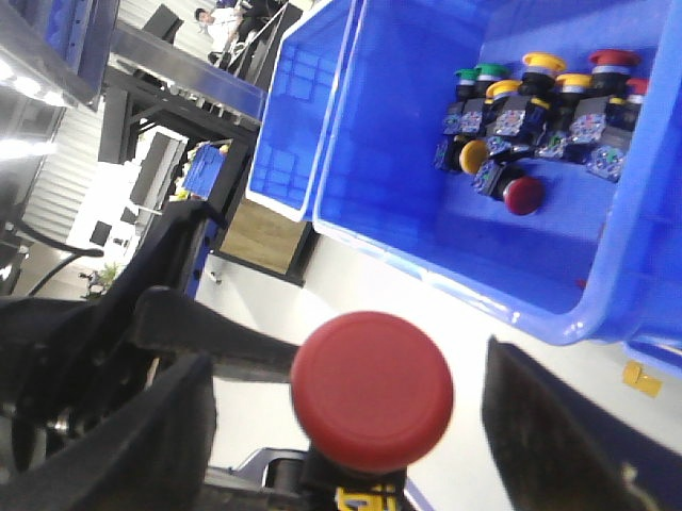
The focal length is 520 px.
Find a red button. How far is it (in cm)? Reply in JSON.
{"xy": [373, 393], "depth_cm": 12.3}
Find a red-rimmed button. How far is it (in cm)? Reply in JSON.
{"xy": [524, 194], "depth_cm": 48.3}
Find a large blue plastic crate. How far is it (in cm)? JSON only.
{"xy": [610, 234], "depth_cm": 23.3}
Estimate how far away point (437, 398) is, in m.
0.123
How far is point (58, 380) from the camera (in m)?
0.168
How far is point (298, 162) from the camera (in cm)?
100.3
